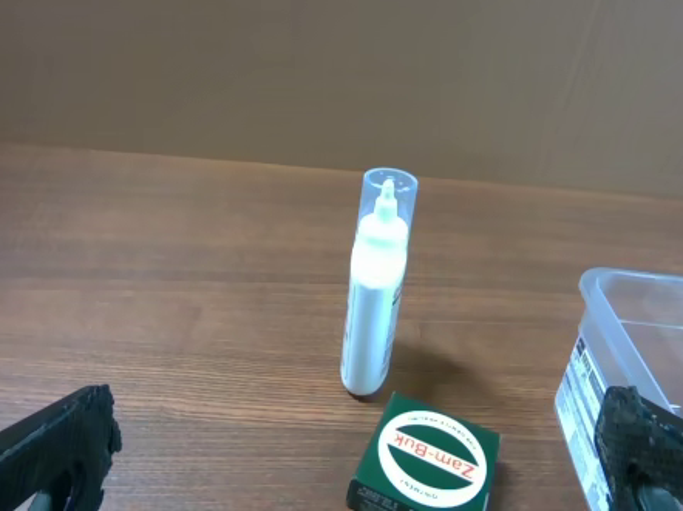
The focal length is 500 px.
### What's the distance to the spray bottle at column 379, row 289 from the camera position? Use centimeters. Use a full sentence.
Relative to the camera, the spray bottle at column 379, row 289 sits at a depth of 27.1 cm.

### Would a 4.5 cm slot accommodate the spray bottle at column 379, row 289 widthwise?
yep

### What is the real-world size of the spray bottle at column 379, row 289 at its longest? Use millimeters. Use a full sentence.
From one end to the other, the spray bottle at column 379, row 289 is roughly 143 mm.

